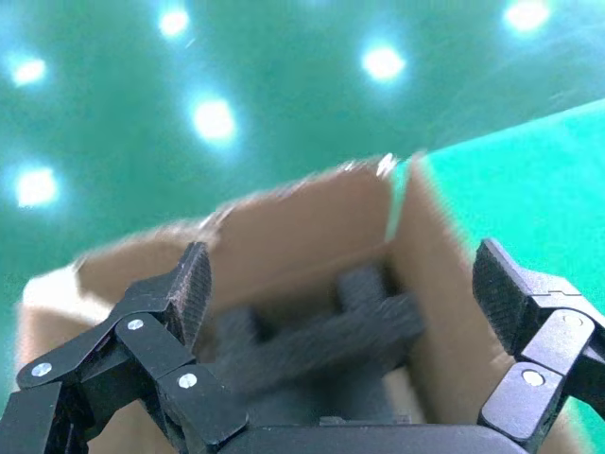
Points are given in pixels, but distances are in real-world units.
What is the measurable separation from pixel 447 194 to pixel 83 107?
0.506 metres

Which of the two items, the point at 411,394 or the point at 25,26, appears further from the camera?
the point at 25,26

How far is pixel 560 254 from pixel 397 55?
1.116 feet

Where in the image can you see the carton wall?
(291, 217)

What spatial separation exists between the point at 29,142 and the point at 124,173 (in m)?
0.153

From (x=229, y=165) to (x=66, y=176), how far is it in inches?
8.40

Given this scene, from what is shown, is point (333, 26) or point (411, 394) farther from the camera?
point (333, 26)

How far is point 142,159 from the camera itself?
54.1 cm

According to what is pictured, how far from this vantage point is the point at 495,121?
1.710 ft

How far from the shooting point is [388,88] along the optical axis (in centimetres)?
55.6

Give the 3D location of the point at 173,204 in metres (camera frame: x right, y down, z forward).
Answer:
(-0.158, -0.027, 0.510)

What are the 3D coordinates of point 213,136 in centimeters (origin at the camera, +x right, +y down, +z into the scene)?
(-11.7, -11.9, 54.7)

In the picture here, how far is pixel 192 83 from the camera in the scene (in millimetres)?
587

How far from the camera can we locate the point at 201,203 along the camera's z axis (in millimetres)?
509

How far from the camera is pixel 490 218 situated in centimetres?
46.3

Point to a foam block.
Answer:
[330,331]

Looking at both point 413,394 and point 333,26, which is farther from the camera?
point 333,26

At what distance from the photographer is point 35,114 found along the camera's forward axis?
0.586 meters

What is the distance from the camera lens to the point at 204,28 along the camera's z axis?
62.8cm
